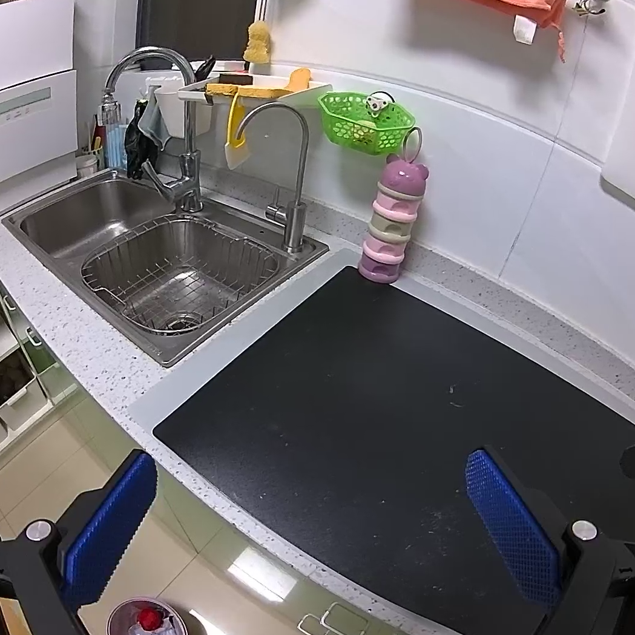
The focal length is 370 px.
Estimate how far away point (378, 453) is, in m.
0.403
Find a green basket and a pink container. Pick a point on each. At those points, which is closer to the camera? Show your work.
Green basket: at (350, 126), depth ≈ 49.8 cm
Pink container: at (381, 252), depth ≈ 60.2 cm
Depths: 49.8 < 60.2
Closer: green basket
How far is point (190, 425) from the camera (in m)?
0.394
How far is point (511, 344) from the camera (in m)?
0.574
